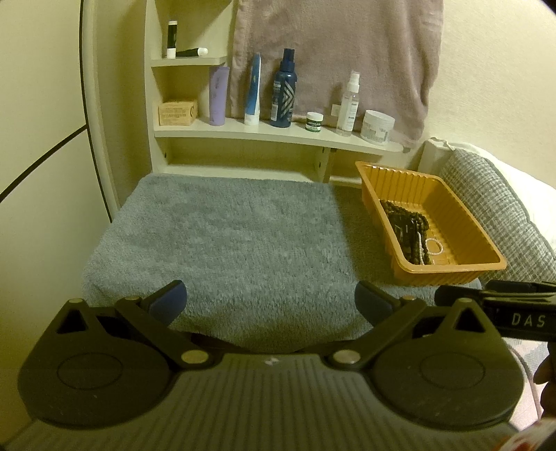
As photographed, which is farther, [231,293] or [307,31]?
[307,31]

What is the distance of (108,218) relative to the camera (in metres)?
0.54

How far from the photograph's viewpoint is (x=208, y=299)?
0.27 metres

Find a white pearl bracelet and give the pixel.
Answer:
[434,245]

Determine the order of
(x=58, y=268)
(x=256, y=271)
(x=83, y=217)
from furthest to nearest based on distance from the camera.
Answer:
(x=83, y=217) > (x=58, y=268) > (x=256, y=271)

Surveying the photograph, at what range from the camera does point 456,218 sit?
0.38 metres

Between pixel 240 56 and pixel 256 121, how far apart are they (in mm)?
126

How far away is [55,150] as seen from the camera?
0.32 metres

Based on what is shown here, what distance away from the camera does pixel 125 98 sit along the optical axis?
1.408 feet

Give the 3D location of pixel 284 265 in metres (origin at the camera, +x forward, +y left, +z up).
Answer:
(0.320, -0.015, -0.056)

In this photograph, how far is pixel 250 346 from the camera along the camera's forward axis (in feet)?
0.79

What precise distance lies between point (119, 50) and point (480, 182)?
0.73 metres

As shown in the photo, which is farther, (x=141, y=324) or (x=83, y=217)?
(x=83, y=217)

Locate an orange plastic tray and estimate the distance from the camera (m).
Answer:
[466,222], 0.353 m

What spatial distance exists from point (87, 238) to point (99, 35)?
429 millimetres

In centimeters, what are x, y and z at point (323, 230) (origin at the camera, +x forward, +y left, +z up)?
(38.1, -7.6, -1.5)

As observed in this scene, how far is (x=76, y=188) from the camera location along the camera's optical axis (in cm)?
40.3

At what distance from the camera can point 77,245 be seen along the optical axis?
418 millimetres

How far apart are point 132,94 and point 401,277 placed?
22.36 inches

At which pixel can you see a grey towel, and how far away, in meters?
(226, 236), 0.348 meters
